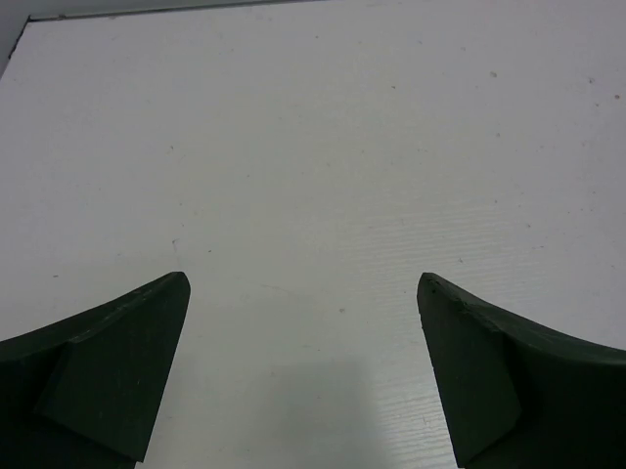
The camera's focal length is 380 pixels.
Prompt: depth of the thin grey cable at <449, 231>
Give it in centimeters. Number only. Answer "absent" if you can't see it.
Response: absent

